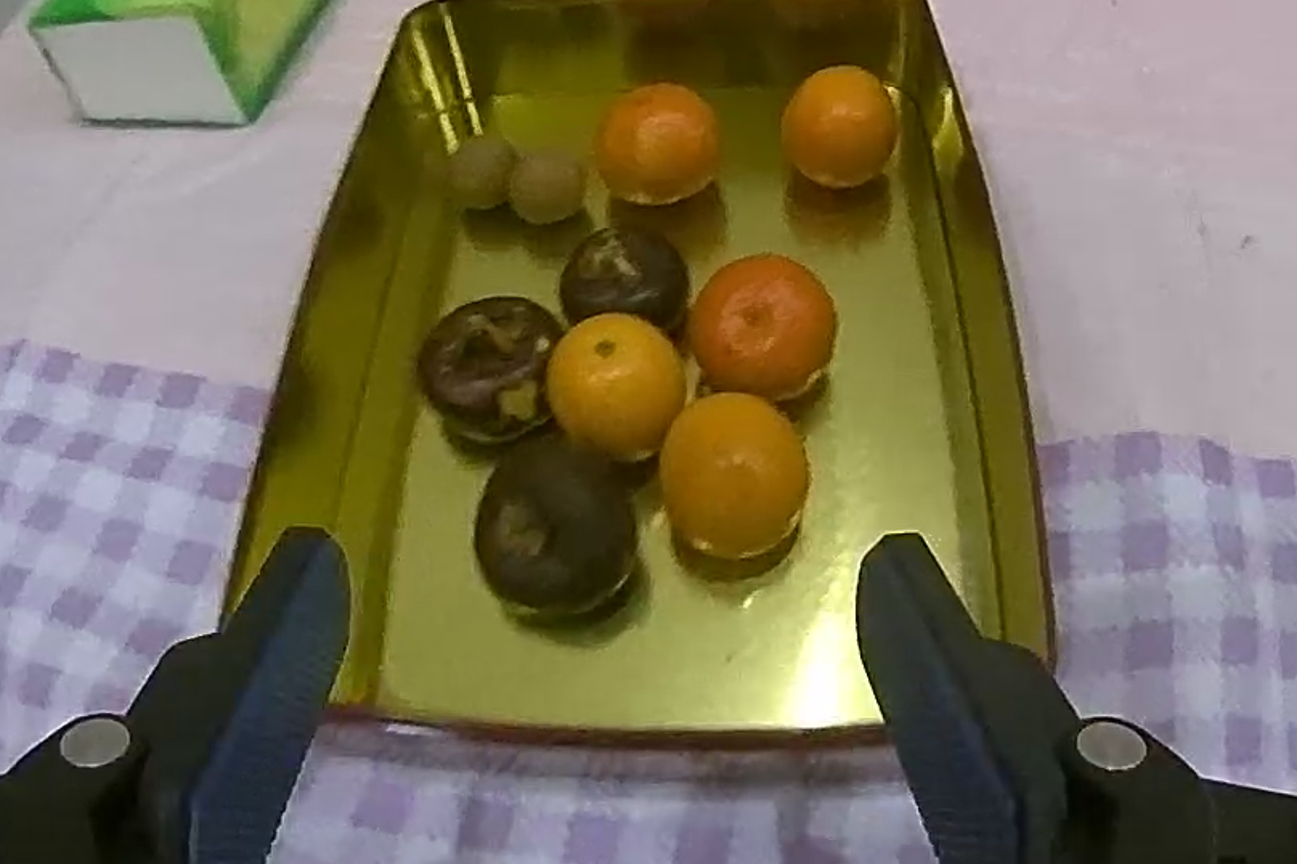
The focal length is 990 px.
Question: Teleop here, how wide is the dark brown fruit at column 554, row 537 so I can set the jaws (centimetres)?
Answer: Roughly 3.9 cm

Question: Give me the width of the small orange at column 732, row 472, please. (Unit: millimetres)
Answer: Roughly 36 mm

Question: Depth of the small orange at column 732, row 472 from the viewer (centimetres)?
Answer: Roughly 22.6 cm

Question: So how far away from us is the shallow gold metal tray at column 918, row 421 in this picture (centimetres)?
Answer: Roughly 26.2 cm

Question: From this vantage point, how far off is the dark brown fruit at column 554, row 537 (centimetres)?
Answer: Roughly 22.8 cm

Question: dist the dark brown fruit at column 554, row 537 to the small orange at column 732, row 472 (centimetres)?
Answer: Roughly 4.4 cm

